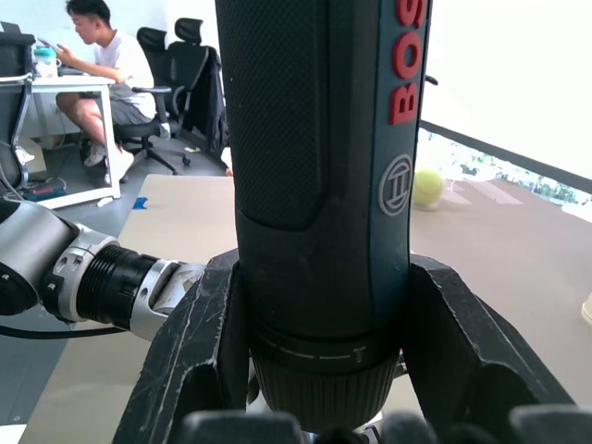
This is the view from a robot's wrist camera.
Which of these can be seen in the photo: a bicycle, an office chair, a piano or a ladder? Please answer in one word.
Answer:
Chair
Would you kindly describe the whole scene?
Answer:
A dark Bosch tool with red lettering is held upright between black gripper fingers above a tan tabletop. A silver and black robot arm is on the left, and a round yellow-green object sits further back on the table. In the background, a person in a white T-shirt sits at a white desk near some black office chairs.
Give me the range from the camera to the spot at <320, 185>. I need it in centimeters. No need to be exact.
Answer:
6 centimetres
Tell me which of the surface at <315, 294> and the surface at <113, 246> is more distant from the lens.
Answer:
The surface at <113, 246>
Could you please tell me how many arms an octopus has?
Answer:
An octopus has eight arms.
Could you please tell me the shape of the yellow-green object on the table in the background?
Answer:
Round, like a ball.
